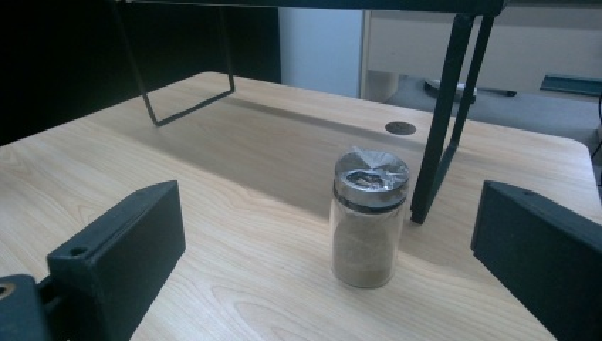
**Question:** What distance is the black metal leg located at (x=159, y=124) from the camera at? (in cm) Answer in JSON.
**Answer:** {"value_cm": 61.6}

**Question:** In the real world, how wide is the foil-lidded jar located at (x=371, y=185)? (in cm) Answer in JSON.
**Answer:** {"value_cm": 6.1}

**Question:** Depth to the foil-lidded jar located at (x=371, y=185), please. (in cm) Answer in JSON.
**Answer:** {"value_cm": 23.3}

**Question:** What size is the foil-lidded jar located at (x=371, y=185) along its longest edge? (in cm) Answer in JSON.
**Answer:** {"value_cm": 12.6}

